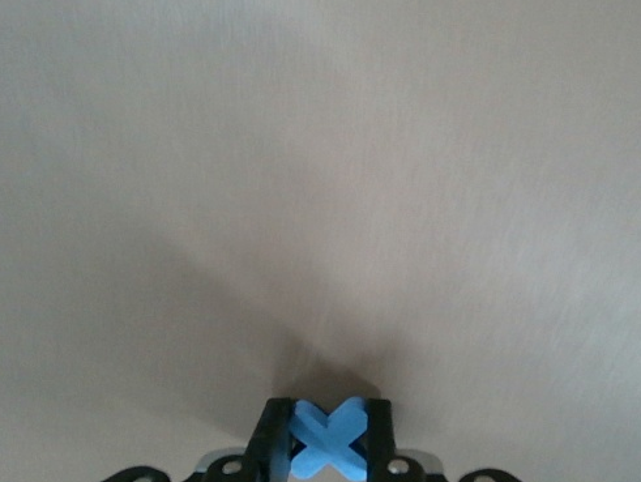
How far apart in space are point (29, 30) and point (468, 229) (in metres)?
0.135

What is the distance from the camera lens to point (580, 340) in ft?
0.494

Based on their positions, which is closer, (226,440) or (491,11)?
(491,11)

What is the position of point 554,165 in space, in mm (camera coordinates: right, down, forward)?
(68, -22, 144)

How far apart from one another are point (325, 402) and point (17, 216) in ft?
0.351

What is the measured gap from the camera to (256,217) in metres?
0.150

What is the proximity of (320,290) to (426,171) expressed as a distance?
0.154ft

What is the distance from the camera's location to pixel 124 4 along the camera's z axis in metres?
0.144

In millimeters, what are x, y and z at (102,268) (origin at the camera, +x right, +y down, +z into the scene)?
(-64, 8, 155)

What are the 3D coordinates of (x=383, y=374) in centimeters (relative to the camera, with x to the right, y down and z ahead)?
(2.0, 4.1, 15.5)

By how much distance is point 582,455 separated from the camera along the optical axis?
0.156 metres

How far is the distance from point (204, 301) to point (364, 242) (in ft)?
0.169

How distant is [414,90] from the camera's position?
14.3 cm

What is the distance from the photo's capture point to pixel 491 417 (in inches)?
6.12

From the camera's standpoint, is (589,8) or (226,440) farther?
(226,440)

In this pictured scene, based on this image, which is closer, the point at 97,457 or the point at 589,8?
the point at 589,8

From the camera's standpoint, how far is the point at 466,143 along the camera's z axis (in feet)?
0.473

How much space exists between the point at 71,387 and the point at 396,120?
0.420ft

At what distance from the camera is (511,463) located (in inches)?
6.19

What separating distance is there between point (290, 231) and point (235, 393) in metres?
0.054

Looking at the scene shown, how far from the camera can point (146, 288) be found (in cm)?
15.5
